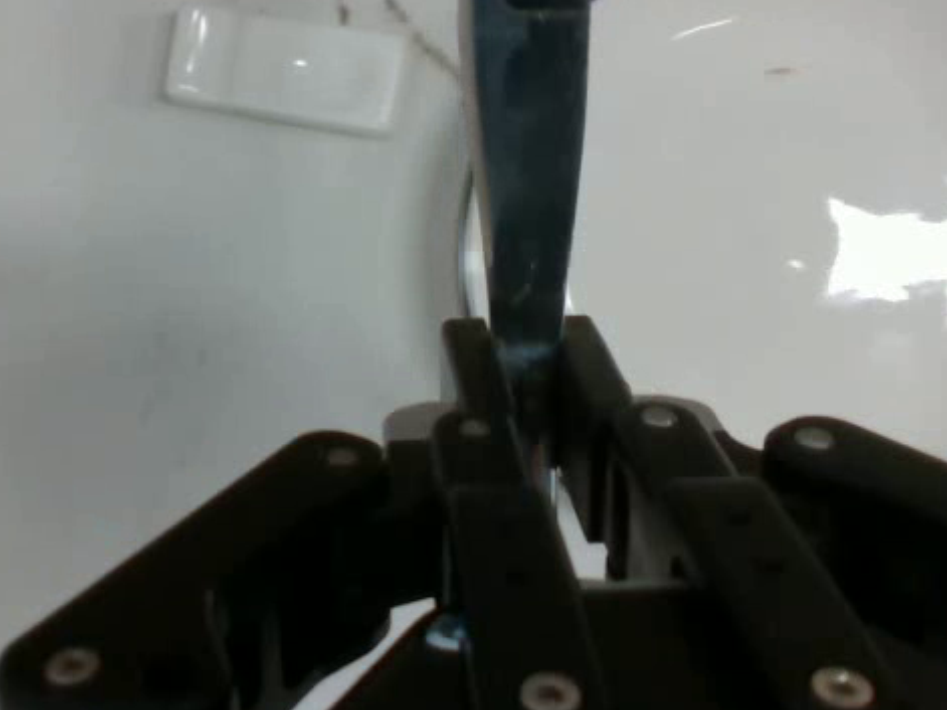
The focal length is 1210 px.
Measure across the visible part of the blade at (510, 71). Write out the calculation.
Real size ≈ 1.7 cm
Edges: (465, 70), (585, 73)
Size in the image = √((585 - 465)² + (73 - 70)²) = 120 px
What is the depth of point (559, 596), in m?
0.106
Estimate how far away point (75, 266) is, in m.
0.402
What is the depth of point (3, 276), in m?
0.406
